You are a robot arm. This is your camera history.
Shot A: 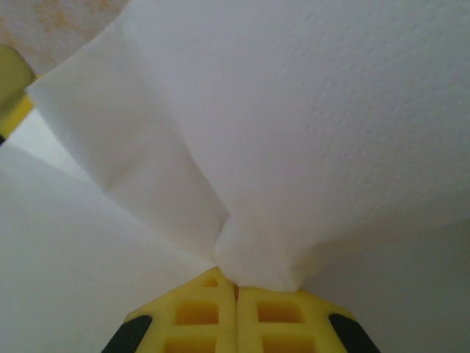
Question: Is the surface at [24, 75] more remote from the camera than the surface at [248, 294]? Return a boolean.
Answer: true

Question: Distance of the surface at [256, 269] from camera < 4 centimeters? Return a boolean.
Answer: false

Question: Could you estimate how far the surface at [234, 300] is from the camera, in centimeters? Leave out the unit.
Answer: 7.0

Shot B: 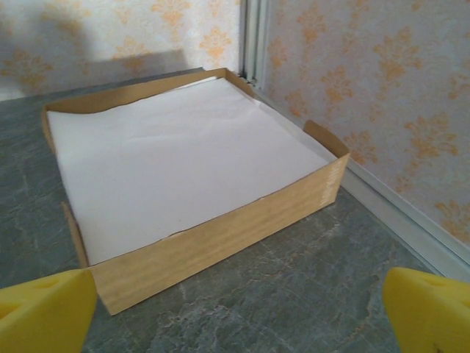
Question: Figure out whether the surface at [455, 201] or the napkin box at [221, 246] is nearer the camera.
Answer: napkin box at [221, 246]

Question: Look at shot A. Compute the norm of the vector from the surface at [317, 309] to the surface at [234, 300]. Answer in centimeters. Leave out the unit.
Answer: 2.0

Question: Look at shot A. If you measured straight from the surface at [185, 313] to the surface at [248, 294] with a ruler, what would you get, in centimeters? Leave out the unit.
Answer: 1.6

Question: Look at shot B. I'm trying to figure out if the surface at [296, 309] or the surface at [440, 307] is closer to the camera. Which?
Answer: surface at [440, 307]

